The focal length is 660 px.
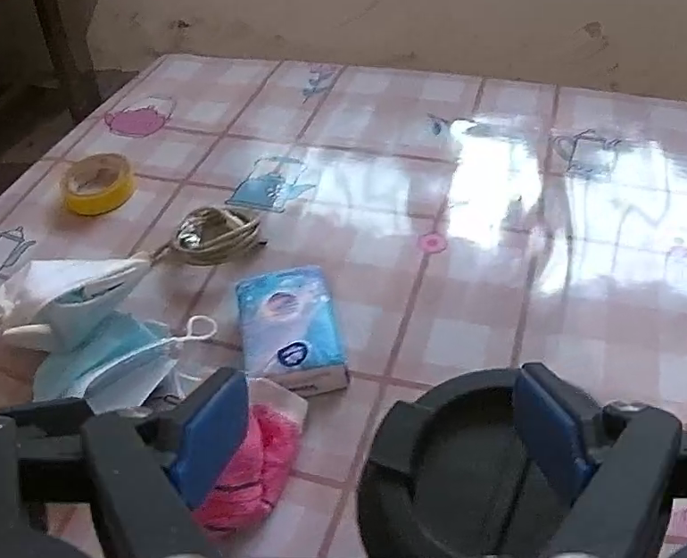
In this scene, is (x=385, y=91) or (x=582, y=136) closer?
(x=582, y=136)

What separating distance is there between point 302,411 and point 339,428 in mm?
24

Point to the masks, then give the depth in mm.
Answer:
[94,340], 358 mm

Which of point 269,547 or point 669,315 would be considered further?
point 669,315

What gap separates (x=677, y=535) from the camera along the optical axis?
256 mm

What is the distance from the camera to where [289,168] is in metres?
0.50

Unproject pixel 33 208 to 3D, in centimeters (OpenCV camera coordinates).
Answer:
(-25.4, -5.3, 49.9)

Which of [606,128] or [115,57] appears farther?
[115,57]

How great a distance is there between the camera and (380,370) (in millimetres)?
365

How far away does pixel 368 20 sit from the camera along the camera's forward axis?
1180 millimetres

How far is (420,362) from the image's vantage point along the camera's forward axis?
1.203ft

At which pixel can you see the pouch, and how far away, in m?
(263,451), 0.312 m

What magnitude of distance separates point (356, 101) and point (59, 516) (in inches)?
16.19

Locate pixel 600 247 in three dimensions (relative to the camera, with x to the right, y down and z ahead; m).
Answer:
(0.166, -0.019, 0.409)

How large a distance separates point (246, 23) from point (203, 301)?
3.269ft

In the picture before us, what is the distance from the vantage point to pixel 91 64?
4.686ft

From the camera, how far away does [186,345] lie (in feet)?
1.29

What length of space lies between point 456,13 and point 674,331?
0.92 metres

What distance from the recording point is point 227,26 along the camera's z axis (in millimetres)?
1274
